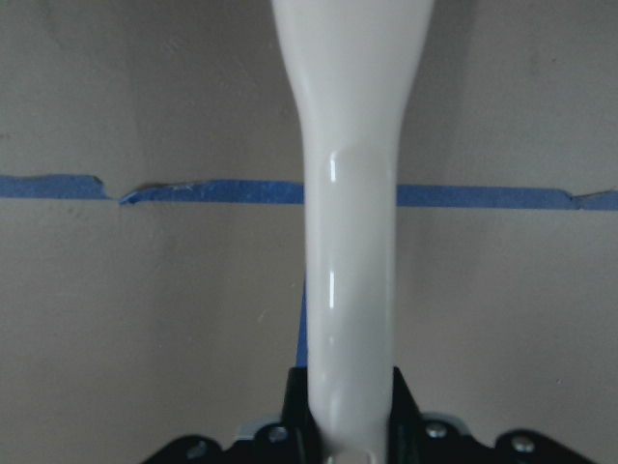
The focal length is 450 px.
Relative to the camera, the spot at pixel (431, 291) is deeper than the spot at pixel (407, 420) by 3.5in.
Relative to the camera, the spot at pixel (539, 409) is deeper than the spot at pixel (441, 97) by 4.1in.
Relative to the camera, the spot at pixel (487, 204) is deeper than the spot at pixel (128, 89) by 1.5in.
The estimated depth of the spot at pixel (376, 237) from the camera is 4.4in.
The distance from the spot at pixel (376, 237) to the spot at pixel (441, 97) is 3.2in.
